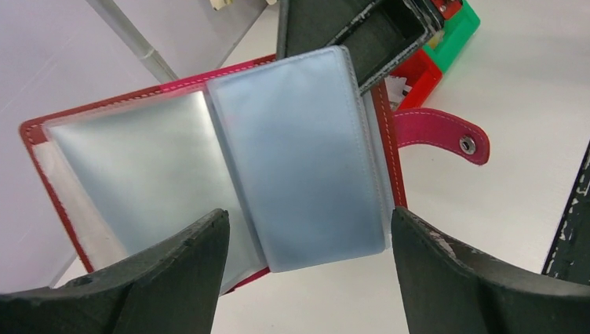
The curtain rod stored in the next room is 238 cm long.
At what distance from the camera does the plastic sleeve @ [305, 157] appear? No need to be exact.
The plastic sleeve @ [305, 157] has a depth from the camera of 14 cm.
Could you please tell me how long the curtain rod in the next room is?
The curtain rod in the next room is 238 cm long.
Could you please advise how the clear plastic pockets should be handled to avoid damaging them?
Gently, without creasing or tearing.
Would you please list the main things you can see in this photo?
There is an open red card holder with clear plastic sleeves, a black open container, red and green containers, a metal pole and two dark gripper fingers on or around a white surface.
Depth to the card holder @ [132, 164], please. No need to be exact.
The camera sees the card holder @ [132, 164] at a depth of 14 cm.
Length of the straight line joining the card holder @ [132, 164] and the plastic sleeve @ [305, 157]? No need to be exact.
The straight-line distance between the card holder @ [132, 164] and the plastic sleeve @ [305, 157] is 7 cm.
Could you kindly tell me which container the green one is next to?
The green container is next to a red container.
